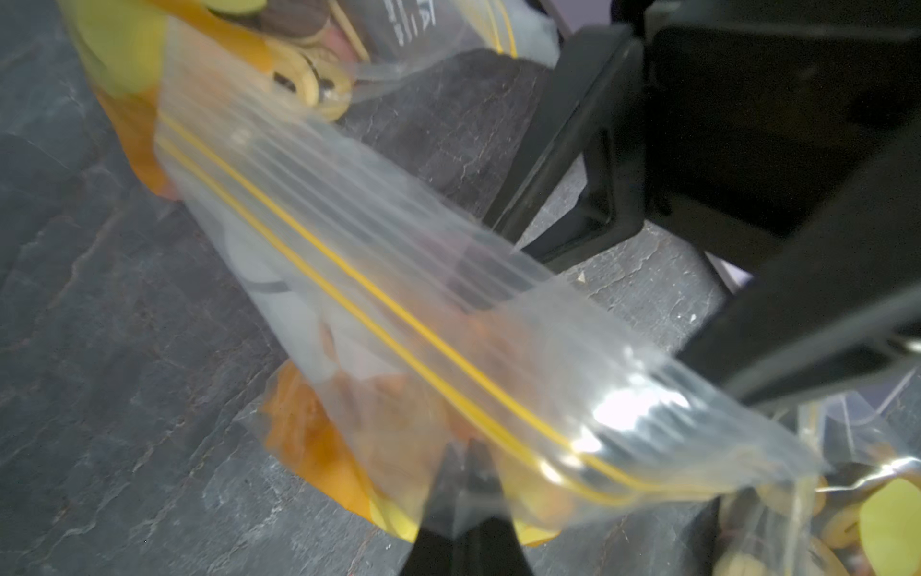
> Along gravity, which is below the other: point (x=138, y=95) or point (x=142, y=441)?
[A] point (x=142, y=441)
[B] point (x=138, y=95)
[A] point (x=142, y=441)
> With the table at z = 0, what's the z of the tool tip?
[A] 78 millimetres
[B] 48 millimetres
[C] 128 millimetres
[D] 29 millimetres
[A] 78 millimetres
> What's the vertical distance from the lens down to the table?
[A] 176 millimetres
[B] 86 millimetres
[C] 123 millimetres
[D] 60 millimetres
[A] 176 millimetres
